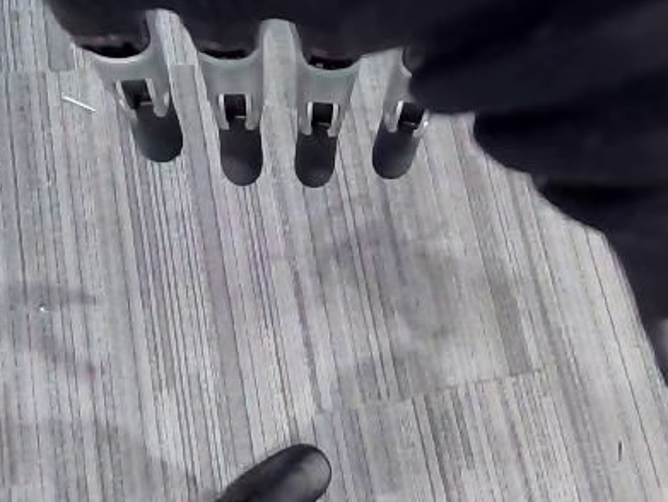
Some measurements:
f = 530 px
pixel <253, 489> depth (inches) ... 20.8
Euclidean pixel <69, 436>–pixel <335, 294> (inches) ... 12.6
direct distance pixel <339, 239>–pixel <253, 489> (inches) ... 11.2
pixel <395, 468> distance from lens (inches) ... 22.6
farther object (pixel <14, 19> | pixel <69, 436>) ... pixel <14, 19>
